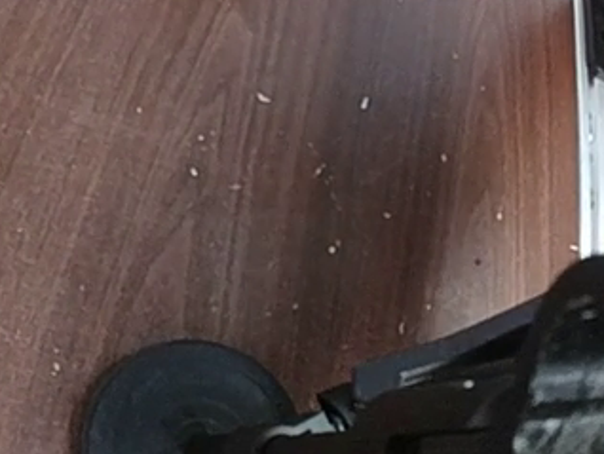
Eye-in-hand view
Measured from the camera, the surface at (280, 139) is 38.0 centimeters away.
Of the surface at (289, 306) and the surface at (335, 95), the shallower in depth is the surface at (289, 306).
Comparing the surface at (242, 82) with the surface at (445, 10), the nearer to the camera is the surface at (242, 82).
From the lens, the surface at (470, 69) is about 45.2 centimeters away.
Seen from the camera, the surface at (542, 228) lies at a depth of 42.8 centimeters.
